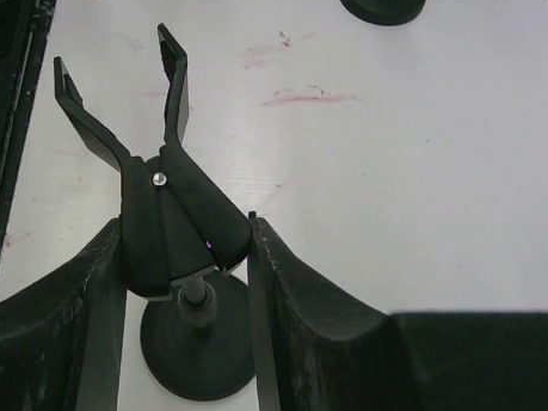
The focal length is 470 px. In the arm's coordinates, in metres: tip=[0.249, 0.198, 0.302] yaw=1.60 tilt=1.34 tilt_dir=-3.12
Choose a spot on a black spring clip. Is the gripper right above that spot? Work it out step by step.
Black spring clip: at (170, 208)
Going straight down, the gripper lands at: (190, 230)
Gap right in the image ≈ -0.006 m
Gap up in the image ≈ 0.001 m
Image right, in the arm's axes = (cos(yaw), sin(yaw)) = (cos(1.60), sin(1.60)) = (-0.029, 1.000)
Image up, in the arm's axes = (-sin(yaw), cos(yaw)) = (-1.000, -0.029)
Move = gap right × image right + gap up × image up = -0.006 × (-0.029, 1.000) + 0.001 × (-1.000, -0.029) = (-0.001, -0.006) m
Target = tip + move = (0.249, 0.198) + (-0.001, -0.006) = (0.248, 0.192) m
Distance to move = √((-0.001)² + (-0.006)²) = 0.006 m
Lined up (within 0.02 m)? 0.006 < 0.02, so yes
